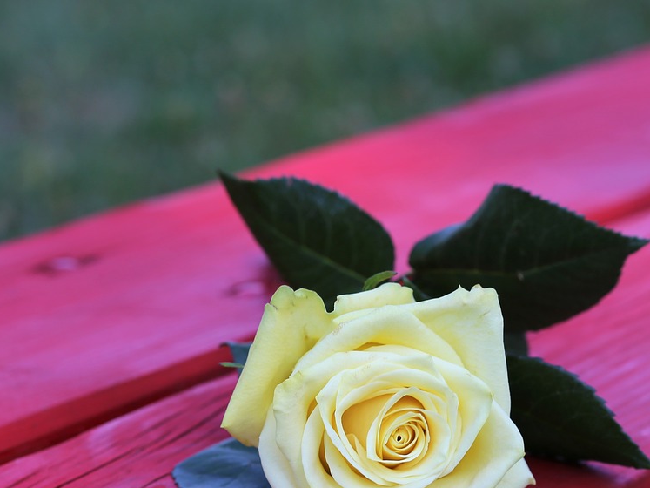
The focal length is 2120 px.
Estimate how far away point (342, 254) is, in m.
0.719
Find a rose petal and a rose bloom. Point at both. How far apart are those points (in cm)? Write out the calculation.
Rose petal: at (381, 335), depth ≈ 61.0 cm
Rose bloom: at (380, 413), depth ≈ 59.8 cm
Gap across the image ≈ 2.2 cm
Depth gap = 61.0 - 59.8 = 1.2 cm
Total distance = √(gap across the image² + depth gap²) = √(2.2² + 1.2²) = 2.5 cm
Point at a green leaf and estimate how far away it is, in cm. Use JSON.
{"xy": [524, 258], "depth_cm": 69.8}
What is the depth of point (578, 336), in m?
0.803
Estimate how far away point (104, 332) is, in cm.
82.0
